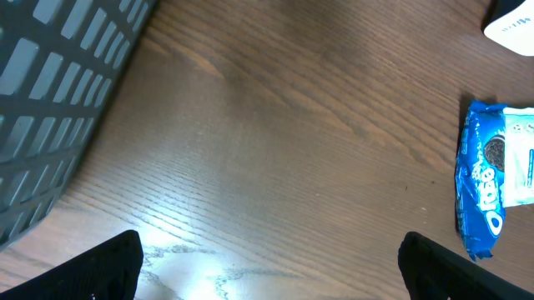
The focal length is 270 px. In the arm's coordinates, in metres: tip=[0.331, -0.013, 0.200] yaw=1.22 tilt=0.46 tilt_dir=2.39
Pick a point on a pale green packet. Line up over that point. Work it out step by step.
Pale green packet: pixel (518, 117)
Where the gripper would land: (231, 175)
Gap right in the picture: about 0.361 m
Gap up in the picture: about 0.072 m
Picture right, in the arm's axes = (cos(yaw), sin(yaw)) = (cos(1.22), sin(1.22)) = (0.344, 0.939)
Picture up, in the arm's axes = (-sin(yaw), cos(yaw)) = (-0.939, 0.344)
Move = gap right * picture right + gap up * picture up = 0.361 * (0.344, 0.939) + 0.072 * (-0.939, 0.344) = (0.057, 0.364) m
New position = tip + move = (0.331, -0.013) + (0.057, 0.364) = (0.388, 0.351) m
Length of the move = sqrt(0.057^2 + 0.364^2) = 0.368 m
Lined up before moving (within 0.02 m)? 0.368 >= 0.02, so no
